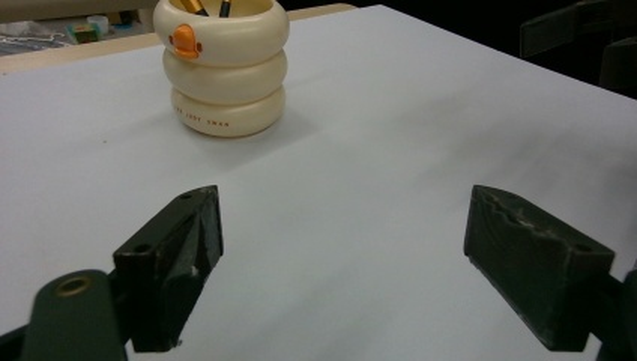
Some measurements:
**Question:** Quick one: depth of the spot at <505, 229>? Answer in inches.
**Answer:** 3.1in.

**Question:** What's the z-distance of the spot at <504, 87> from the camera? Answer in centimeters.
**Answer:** 42.3cm.

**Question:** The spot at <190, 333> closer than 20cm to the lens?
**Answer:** Yes.

